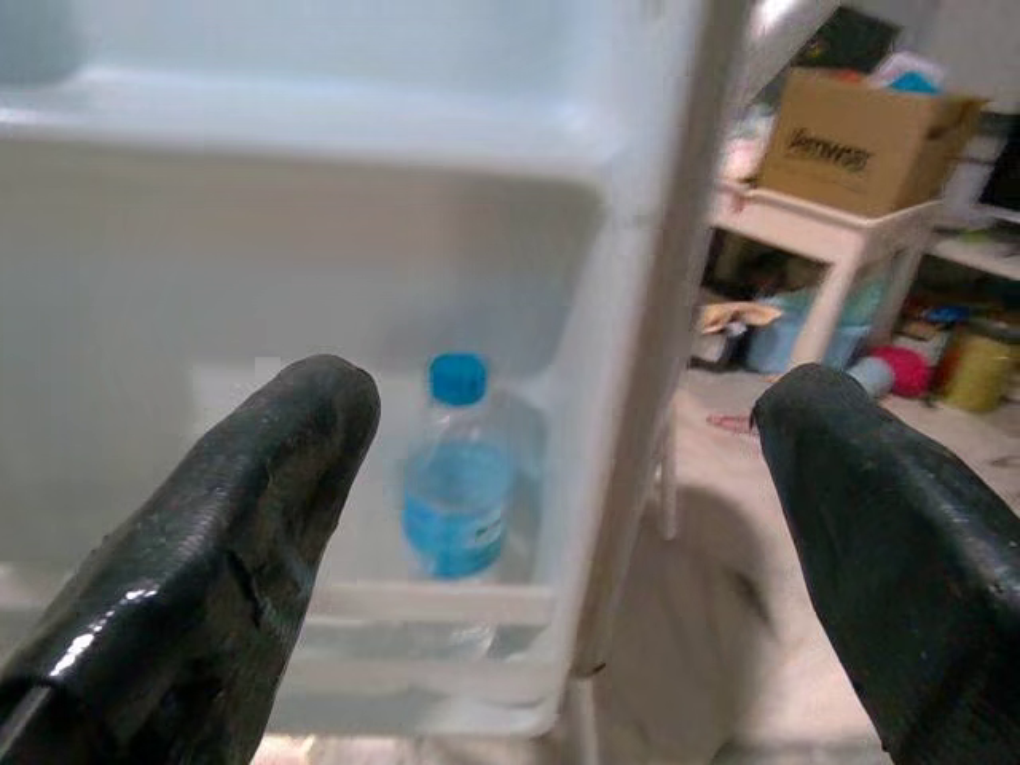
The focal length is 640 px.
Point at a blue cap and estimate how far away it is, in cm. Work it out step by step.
Position in the image: (458, 375)
Opposite edges: (429, 380), (486, 380)
Apparent size = 486 - 429 = 57 px
True size ≈ 2.7 cm
Distance = focal length * true size / apparent size = 640 * 2.7 / 57 = 30.3 cm
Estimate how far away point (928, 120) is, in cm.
109.8
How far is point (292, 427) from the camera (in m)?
0.076
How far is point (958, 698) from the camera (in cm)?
6.1
